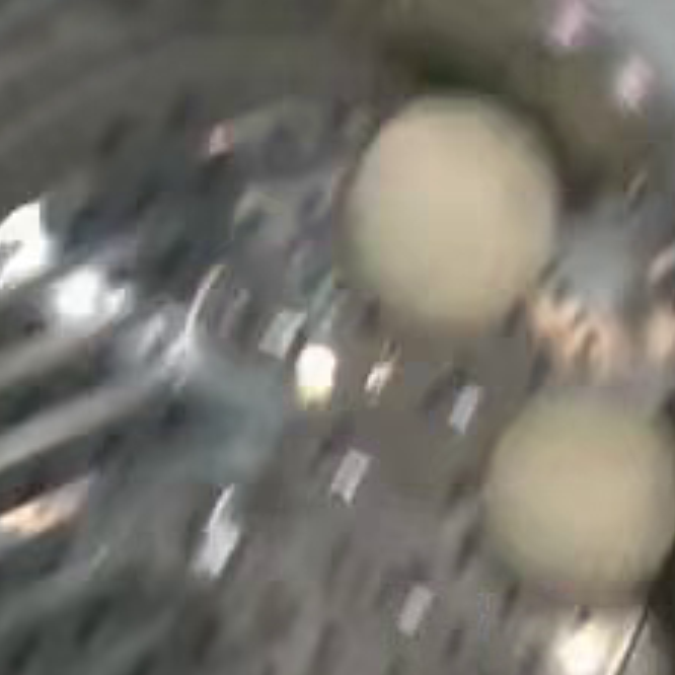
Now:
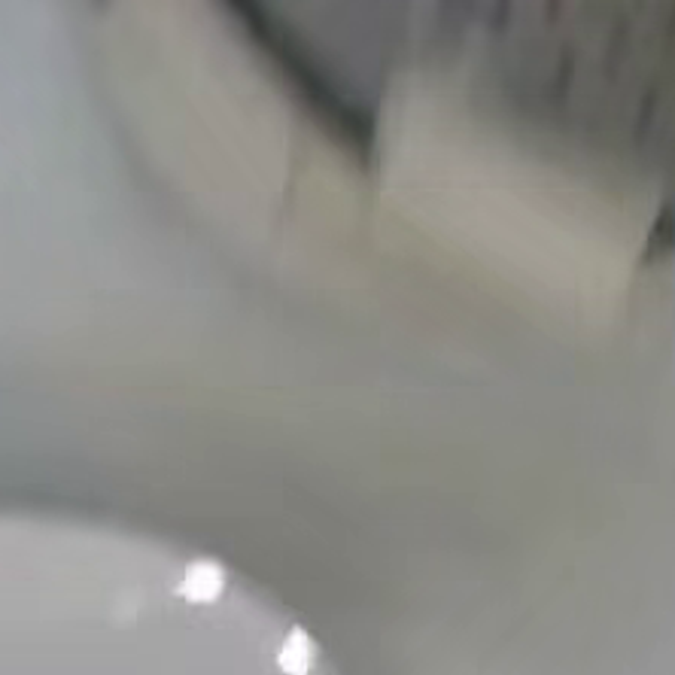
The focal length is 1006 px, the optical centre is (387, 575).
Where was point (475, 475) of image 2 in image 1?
out of view
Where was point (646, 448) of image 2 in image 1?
out of view
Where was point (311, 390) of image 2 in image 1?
out of view
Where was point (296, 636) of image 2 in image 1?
out of view
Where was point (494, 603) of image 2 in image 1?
out of view
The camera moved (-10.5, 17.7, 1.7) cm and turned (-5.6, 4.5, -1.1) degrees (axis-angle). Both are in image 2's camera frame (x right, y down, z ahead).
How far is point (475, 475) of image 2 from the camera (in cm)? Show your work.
In image 1: out of view, so can't triangulate
Depth ~ 48.2 cm
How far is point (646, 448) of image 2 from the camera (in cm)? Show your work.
In image 1: out of view, so can't triangulate
Depth ~ 52.2 cm
